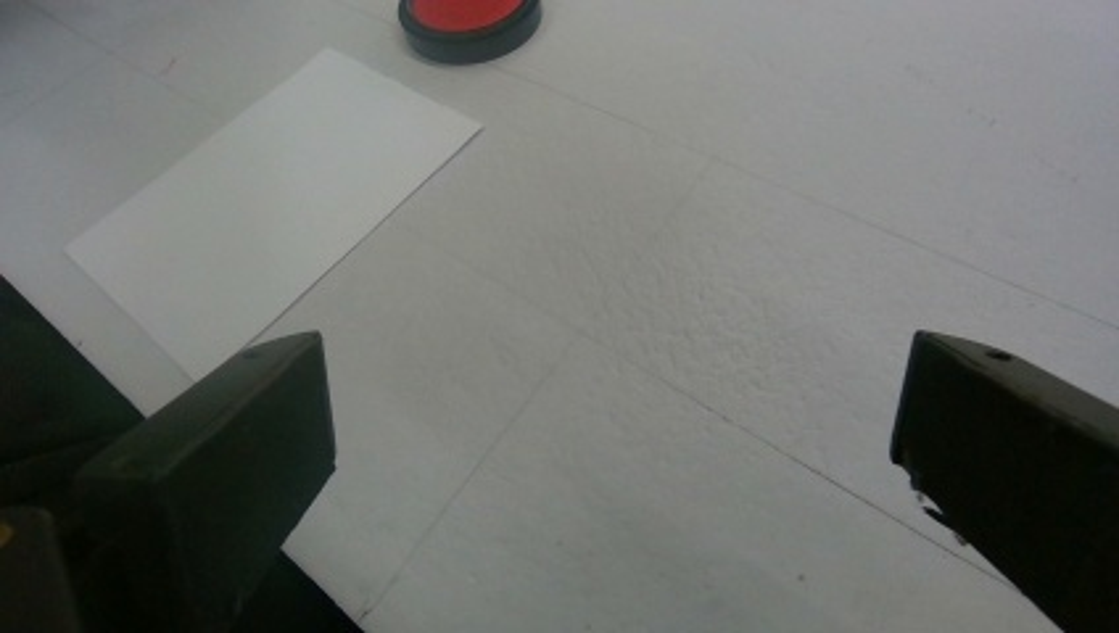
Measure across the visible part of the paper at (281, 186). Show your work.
True size ~ 14.7 cm
Opposite edges: (132, 317), (398, 85)
Size in pixels = sqrt((398 - 132)**2 + (317 - 85)**2) = 353 px
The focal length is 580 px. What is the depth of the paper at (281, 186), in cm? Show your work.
Distance from the camera = focal length * true size / size in pixels = 580 * 14.7 / 353 = 24.2 cm
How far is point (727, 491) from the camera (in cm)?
16.5
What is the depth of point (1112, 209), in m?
0.197
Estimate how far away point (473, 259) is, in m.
0.214
